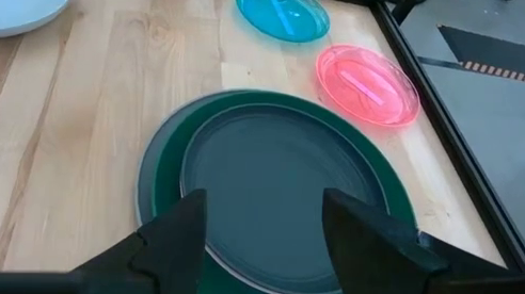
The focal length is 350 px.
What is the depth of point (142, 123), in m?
0.363
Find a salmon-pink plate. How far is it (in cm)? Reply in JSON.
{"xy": [367, 86], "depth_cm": 50.0}
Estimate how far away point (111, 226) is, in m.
0.292
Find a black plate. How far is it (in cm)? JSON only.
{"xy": [267, 156], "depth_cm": 34.9}
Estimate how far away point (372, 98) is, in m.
0.487
